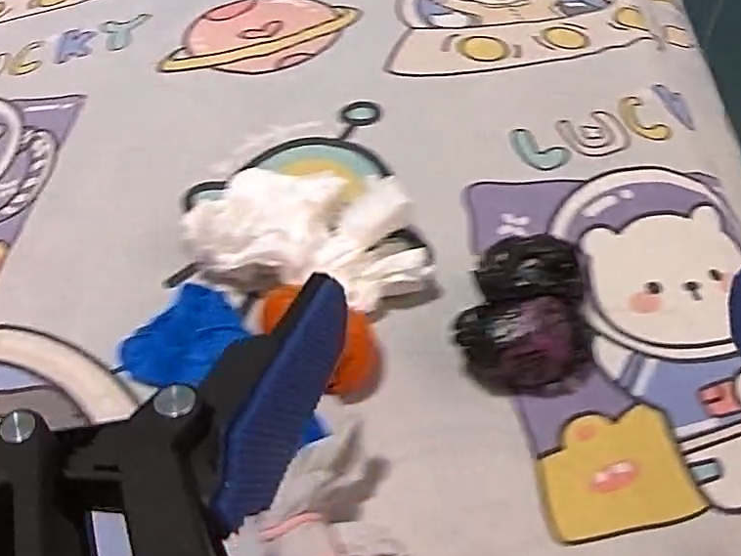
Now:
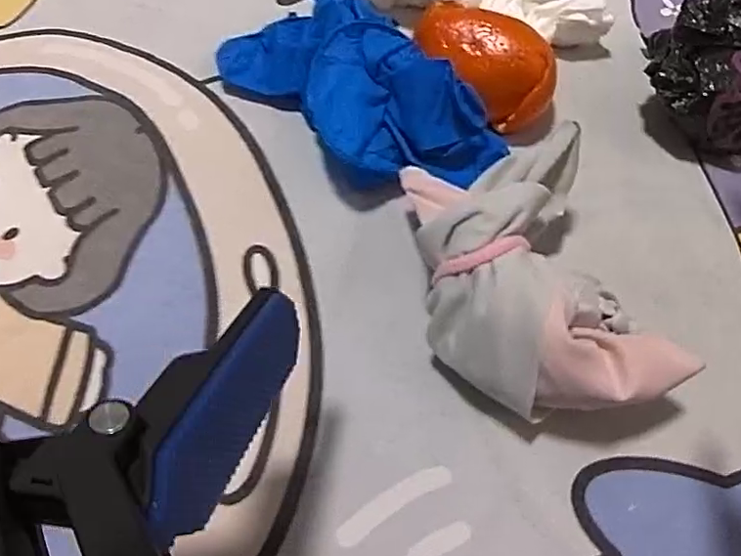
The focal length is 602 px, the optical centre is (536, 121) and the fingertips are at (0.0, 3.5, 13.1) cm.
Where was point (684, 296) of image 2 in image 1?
[469, 528]
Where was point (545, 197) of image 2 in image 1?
[331, 479]
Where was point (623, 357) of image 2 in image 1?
out of view
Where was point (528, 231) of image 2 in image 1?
[323, 502]
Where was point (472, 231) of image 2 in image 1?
[271, 514]
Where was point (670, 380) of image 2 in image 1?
out of view
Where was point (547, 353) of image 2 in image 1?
out of view
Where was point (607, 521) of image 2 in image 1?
out of view
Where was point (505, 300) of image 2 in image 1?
out of view
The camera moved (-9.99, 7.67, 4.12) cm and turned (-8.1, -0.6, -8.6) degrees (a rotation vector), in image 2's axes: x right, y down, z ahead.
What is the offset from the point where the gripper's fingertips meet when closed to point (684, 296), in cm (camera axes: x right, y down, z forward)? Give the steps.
Match in image 1: (469, 528)
Lens distortion: too large to triangulate
Depth: about 20.2 cm
Right of the camera: about 5.2 cm
Down from the camera: about 6.2 cm
From the fingertips = (right, down, depth) - fingertips = (5.2, 6.2, 20.2) - (0.0, 3.5, 13.1) = (5.2, 2.7, 7.1) cm
Would the fingertips close on that exact spot? no
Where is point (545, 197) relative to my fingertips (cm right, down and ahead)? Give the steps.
Match in image 1: (331, 479)
Lens distortion: too large to triangulate
Depth: about 17.0 cm
Right of the camera = (x - centre x) * depth / focal length = (545 - 536) * 17.0 / 602 = 0.3 cm
Down from the camera = (y - centre y) * depth / focal length = (197 - 121) * 17.0 / 602 = 2.1 cm
From the fingertips = (right, down, depth) - fingertips = (0.3, 2.1, 17.0) - (0.0, 3.5, 13.1) = (0.3, -1.4, 3.9) cm
Would the fingertips close on that exact spot? no
